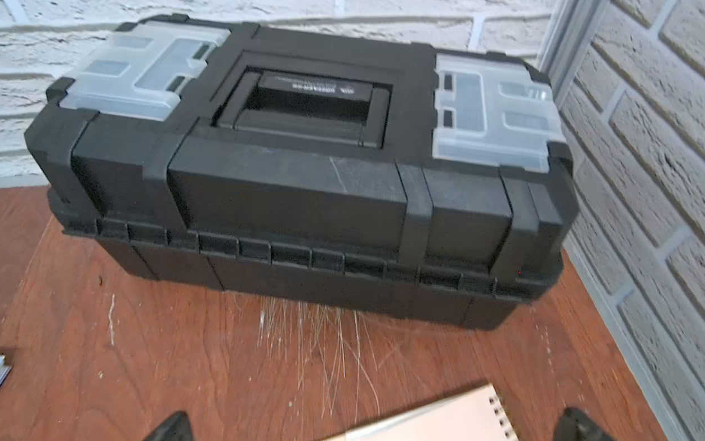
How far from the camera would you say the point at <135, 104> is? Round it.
29 centimeters

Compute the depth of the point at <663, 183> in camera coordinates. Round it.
34 centimeters

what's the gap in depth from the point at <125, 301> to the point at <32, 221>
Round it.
6 centimeters

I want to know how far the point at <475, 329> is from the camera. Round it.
37 centimeters

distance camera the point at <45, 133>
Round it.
27 centimeters

